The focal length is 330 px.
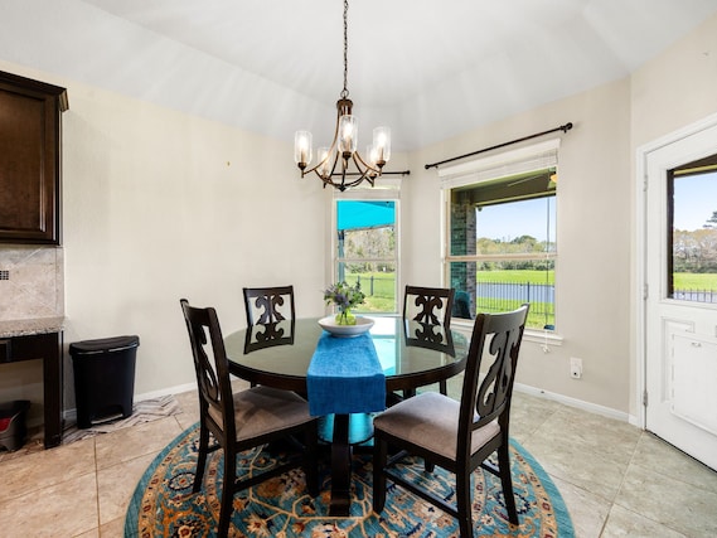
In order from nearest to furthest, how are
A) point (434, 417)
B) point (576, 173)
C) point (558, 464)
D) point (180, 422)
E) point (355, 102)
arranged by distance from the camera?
point (434, 417) → point (558, 464) → point (180, 422) → point (576, 173) → point (355, 102)

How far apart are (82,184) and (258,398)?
2.35 m

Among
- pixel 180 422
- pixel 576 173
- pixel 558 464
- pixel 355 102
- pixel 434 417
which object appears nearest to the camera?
pixel 434 417

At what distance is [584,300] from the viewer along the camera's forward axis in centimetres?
293

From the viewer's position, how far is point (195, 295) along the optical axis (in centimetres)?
320

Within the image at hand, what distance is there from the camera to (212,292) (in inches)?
130

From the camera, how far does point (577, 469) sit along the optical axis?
2052 millimetres

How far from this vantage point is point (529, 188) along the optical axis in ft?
11.1

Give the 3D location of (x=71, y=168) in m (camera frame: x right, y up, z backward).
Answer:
(-2.31, 0.81, -2.53)

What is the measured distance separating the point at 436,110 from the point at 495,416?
10.4 feet

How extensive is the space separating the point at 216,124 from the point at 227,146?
9.3 inches

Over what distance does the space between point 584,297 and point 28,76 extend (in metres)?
4.75

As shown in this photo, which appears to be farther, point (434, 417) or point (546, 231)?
point (546, 231)

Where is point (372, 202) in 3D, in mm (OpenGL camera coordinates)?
(170, 864, -4280)

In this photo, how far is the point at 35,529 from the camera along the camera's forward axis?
1462 mm

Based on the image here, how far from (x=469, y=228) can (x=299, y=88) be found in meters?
2.38

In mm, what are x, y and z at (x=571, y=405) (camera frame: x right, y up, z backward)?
(1841, -1183, -2955)

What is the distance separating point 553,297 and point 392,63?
2.62 meters

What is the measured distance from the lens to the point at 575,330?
298 centimetres

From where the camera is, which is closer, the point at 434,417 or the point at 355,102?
the point at 434,417

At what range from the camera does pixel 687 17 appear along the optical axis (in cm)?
214

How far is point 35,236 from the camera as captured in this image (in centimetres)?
217
